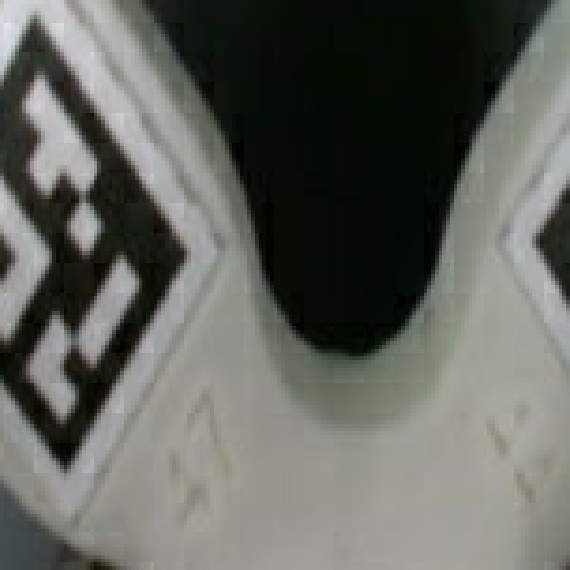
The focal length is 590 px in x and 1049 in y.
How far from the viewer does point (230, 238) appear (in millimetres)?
62

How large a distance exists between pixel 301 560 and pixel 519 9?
66 millimetres

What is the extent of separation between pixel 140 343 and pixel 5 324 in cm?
1.4

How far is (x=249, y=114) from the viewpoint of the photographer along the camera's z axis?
0.336 feet

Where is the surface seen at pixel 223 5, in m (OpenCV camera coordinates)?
(-0.010, -0.026, 0.100)

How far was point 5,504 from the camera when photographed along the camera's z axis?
0.113 m

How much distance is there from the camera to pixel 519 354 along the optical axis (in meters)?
0.064

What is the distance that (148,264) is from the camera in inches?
2.43

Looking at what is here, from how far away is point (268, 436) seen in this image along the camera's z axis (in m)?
0.066

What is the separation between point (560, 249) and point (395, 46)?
0.045 metres

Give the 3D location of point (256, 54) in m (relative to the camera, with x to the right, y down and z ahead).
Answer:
(-0.005, -0.022, 0.101)

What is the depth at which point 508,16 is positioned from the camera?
0.327 ft

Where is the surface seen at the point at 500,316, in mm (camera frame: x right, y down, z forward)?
(23, 2, 63)

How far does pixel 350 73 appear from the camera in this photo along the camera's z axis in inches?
3.98

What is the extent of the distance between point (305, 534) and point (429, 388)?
0.017m

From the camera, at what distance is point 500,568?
7.0 cm

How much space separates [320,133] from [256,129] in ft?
0.036
